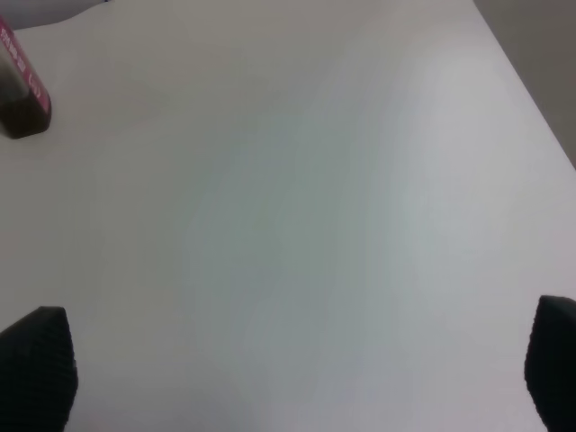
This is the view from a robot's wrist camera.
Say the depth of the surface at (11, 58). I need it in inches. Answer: ~17.5 inches
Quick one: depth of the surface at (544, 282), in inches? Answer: ~15.2 inches
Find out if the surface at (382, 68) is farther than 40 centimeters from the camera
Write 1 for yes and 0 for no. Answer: 1
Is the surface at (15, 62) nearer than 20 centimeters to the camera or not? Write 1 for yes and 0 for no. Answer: 0
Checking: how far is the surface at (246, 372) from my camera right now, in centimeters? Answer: ~34.9 centimeters
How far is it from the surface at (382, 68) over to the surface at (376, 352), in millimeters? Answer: ~293 millimeters
